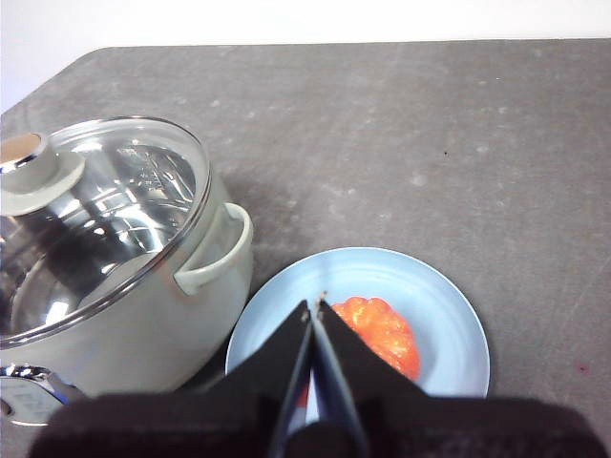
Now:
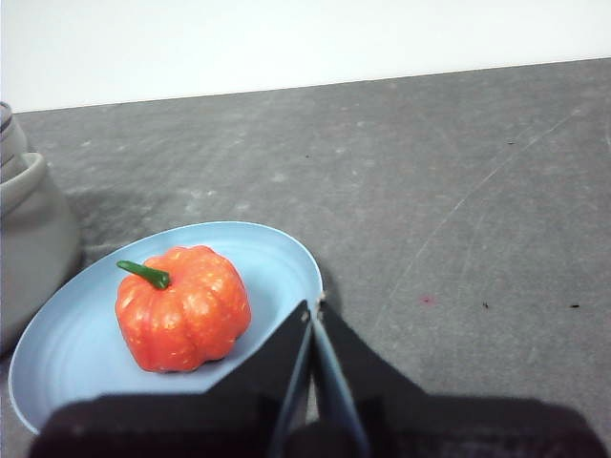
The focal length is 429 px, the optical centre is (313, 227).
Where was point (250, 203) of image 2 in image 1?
[393, 212]
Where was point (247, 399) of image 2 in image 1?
on the gripper
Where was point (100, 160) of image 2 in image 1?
[234, 130]
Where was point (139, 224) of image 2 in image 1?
[289, 223]
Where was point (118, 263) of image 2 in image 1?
hidden
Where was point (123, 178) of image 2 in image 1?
[262, 159]
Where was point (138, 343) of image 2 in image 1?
hidden
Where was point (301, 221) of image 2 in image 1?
[447, 245]
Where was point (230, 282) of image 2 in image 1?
[412, 349]
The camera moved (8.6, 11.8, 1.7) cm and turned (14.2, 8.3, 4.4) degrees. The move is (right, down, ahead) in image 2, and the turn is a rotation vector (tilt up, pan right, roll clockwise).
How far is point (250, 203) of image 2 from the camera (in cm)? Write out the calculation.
Match in image 1: (393, 212)
Lens distortion: small
Without the rotation = (393, 212) rotated by (-14.2, -8.3, -4.4) degrees = (333, 315)
Disparity in y = 315 - 203 = 112 px
Pixels from centre = 315 - 227 = 88 px
Depth = (focal length * move down - pixels from centre * move ahead) / disparity = (429 * 11.8 - 88 * 1.7) / 112 = (5062.2 - 149.6) / 112 = 4912.6 / 112 = 43.9 cm
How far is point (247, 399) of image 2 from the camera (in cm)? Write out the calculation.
Match in image 1: it moves with the camera, so can't triangulate
Depth by eye: about 5.6 cm
